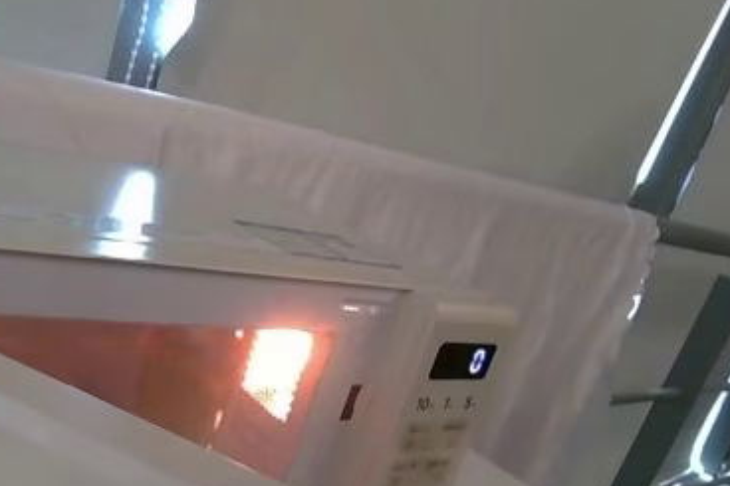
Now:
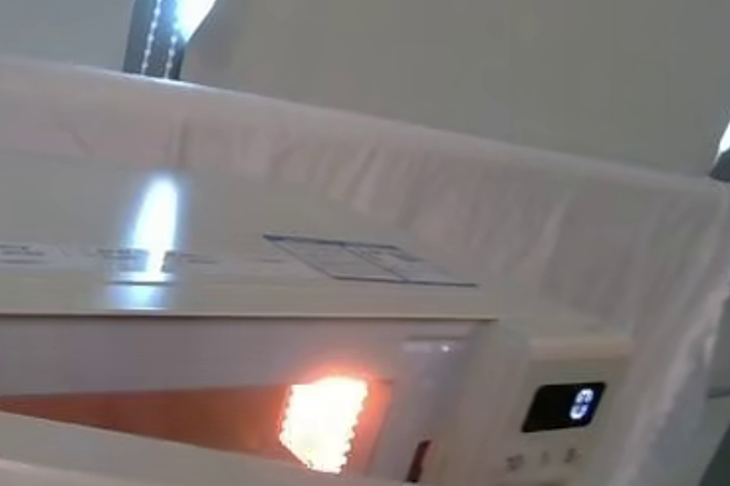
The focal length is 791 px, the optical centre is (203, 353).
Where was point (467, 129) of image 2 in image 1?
[409, 149]
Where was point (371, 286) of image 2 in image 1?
[318, 261]
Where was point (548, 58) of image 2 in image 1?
[483, 89]
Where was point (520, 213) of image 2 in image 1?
[451, 224]
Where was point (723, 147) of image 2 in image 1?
[639, 180]
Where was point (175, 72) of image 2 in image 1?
[154, 83]
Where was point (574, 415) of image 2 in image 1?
[471, 370]
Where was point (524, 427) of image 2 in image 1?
[431, 375]
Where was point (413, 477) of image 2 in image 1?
[346, 414]
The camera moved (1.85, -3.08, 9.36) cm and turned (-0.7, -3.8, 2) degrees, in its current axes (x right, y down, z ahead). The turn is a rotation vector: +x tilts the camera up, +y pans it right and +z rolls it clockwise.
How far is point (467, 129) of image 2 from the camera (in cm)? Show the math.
In image 1: (409, 149)
Lens distortion: small
With the camera's turn undone = (409, 149) rotated by (0.7, 3.8, -2) degrees = (459, 126)
Shift in x = 459 − 467 = -8 px, too small to triangulate
Estimated depth ≈ 107.1 cm
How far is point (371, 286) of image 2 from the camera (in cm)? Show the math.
In image 1: (318, 261)
Lens distortion: small
With the camera's turn undone = (318, 261) rotated by (0.7, 3.8, -2) degrees = (369, 245)
Shift in y = 245 − 286 = -41 px
Pixels from centre = 245 − 353 = -108 px
Depth = (focal length × move down − pixels from centre × move ahead) ÷ shift = (791 × (-3.08) − (-108) × 9.36) ÷ (-41) = (-2436.28 − (-1010.88)) ÷ (-41) = -1425.4 ÷ (-41) = 34.8 cm
